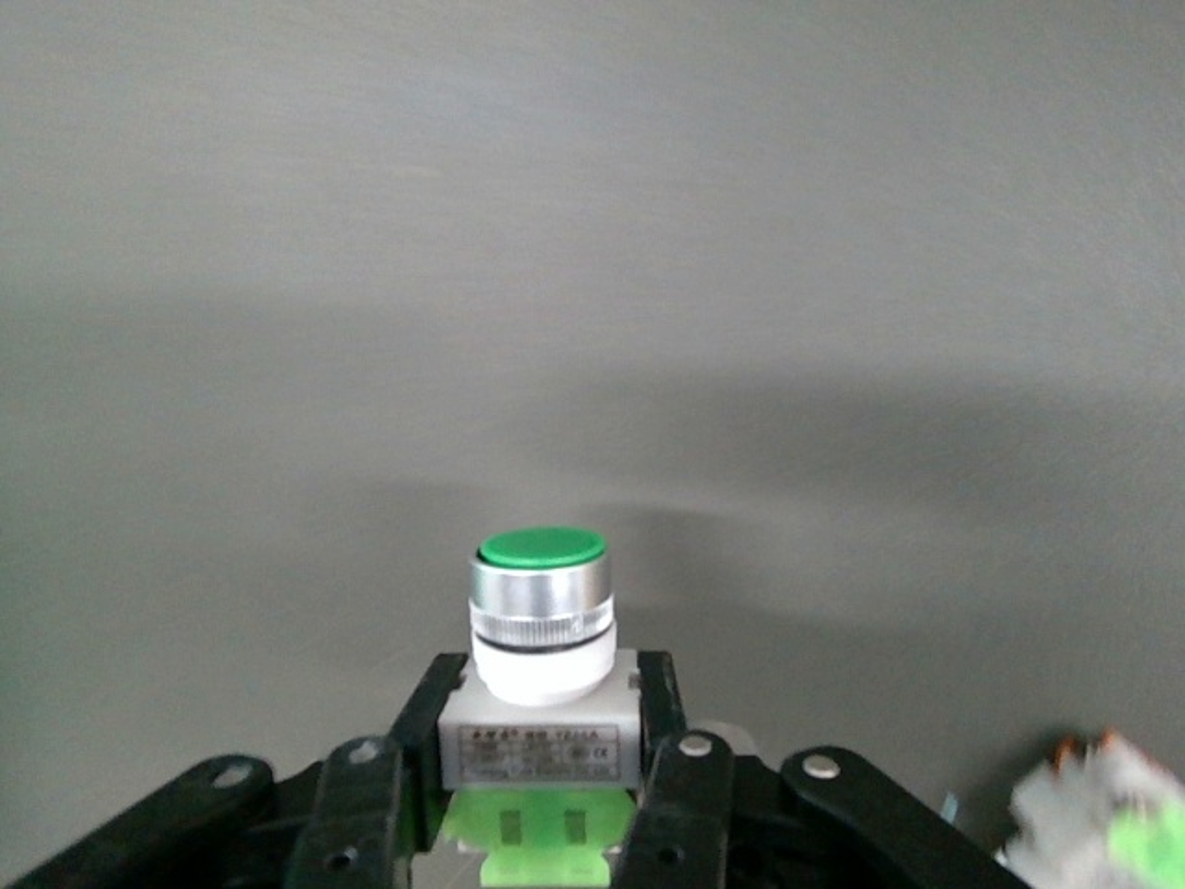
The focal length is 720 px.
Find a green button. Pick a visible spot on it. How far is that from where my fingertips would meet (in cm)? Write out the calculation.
Where the fingertips would meet: pixel (553, 723), depth ≈ 16.4 cm
Green button: pixel (528, 547), depth ≈ 13.9 cm
Ahead = object depth - fingertip depth = 13.9 - 16.4 = -2.5 cm
Right of the fingertips ≈ -0.3 cm
Down from the fingertips ≈ -4.4 cm
Total distance = √(ahead² + right² + down²) = √((-2.5)² + (-0.3)² + (-4.4)²) = 5.1 cm
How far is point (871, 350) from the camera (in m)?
0.186
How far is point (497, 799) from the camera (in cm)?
13.0
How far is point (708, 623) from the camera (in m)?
0.210
